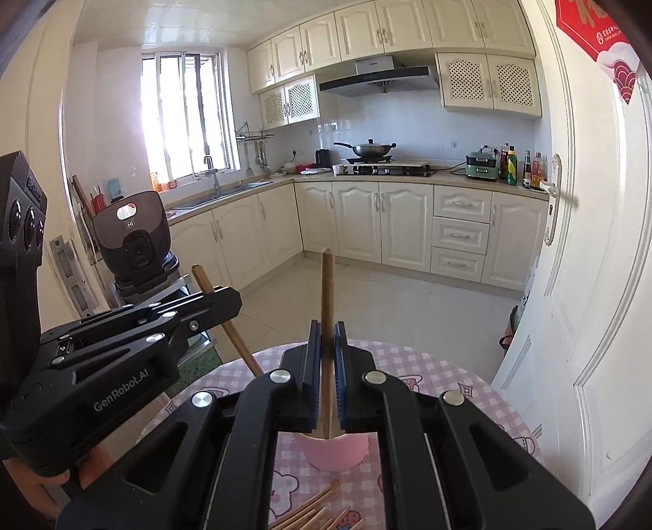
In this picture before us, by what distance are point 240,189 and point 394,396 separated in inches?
83.52

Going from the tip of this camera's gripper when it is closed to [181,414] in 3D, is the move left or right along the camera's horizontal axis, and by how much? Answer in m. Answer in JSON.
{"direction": "left", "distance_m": 0.043}

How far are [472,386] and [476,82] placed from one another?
1.86m

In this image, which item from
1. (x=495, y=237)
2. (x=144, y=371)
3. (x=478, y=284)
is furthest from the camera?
(x=478, y=284)

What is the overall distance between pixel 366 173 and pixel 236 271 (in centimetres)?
124.9

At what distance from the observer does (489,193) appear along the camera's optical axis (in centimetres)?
128.1

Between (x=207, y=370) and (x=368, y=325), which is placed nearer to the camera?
(x=207, y=370)

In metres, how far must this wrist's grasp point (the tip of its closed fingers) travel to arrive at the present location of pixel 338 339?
0.03

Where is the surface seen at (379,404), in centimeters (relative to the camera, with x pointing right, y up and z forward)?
(1.7, -4.4, 7.0)

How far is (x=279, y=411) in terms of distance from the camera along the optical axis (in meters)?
0.07

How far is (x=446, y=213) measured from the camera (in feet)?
4.97

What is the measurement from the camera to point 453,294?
1608 mm

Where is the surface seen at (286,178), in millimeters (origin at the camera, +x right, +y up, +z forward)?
(-343, 763, 2111)

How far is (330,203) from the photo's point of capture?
201.4cm

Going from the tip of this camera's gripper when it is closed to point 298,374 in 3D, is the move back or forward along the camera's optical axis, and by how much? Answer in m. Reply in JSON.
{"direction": "back", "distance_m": 0.048}

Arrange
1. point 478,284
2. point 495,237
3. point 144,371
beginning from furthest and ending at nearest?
point 478,284 > point 495,237 > point 144,371

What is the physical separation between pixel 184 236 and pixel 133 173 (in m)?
0.77

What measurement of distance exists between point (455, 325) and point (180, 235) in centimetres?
175.9

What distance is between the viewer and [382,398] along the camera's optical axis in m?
0.07

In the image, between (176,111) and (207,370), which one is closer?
(207,370)

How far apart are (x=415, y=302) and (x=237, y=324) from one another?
47.39 inches

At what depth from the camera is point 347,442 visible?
180mm

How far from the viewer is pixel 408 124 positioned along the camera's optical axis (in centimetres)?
182.3

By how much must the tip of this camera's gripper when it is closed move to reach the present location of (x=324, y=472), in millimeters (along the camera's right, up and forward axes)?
(-1, -205, 92)

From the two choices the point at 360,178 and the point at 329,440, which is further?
the point at 360,178

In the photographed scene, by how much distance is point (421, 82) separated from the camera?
1390 mm

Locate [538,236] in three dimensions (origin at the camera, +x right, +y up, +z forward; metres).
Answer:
(1.352, 0.186, 1.166)
